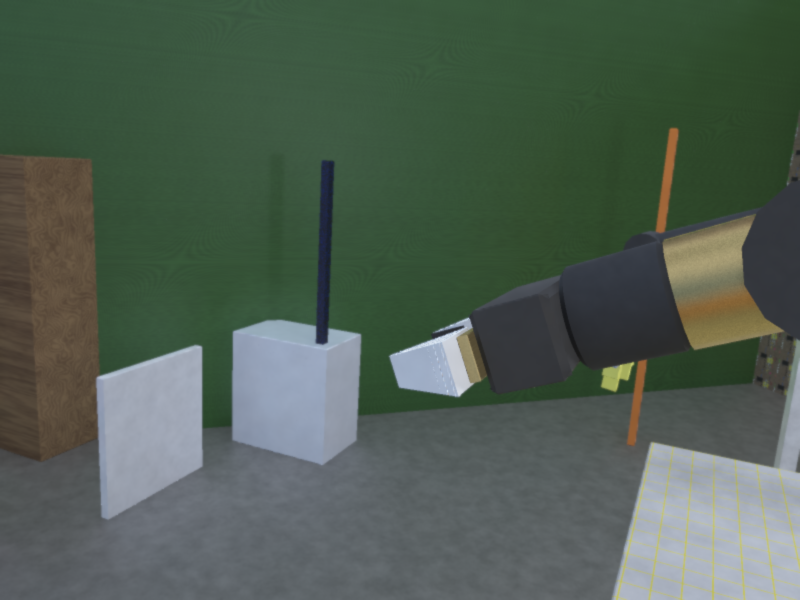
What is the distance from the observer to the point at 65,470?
2642 millimetres

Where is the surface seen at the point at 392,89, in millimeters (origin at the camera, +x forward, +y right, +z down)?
(3074, -34, -961)

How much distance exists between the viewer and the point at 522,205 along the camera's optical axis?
135.15 inches

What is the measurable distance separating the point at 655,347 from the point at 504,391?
2.85 inches

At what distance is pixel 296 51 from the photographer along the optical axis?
2895mm

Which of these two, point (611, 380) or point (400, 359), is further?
point (611, 380)

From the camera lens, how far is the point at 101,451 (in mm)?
2267

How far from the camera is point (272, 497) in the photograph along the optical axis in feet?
8.292

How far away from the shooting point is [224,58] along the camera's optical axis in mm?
2803

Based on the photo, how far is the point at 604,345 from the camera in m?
0.316

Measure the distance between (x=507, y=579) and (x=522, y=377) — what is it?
2.000 m

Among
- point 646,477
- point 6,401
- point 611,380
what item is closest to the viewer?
point 646,477

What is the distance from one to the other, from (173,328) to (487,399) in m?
1.654

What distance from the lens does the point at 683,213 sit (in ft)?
12.457

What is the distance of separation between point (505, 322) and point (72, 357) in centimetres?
282.1

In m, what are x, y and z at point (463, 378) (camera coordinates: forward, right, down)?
(0.319, 0.030, 0.037)

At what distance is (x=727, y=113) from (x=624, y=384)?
1.625 meters

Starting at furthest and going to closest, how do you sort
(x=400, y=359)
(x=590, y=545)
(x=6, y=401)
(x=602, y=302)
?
(x=6, y=401), (x=590, y=545), (x=400, y=359), (x=602, y=302)

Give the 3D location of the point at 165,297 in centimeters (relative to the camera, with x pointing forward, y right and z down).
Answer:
(292.6, -101.9, -1.1)

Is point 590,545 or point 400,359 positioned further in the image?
point 590,545

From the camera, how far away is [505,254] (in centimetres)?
346.0

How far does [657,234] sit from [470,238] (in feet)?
7.709

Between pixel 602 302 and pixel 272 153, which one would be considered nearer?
pixel 602 302
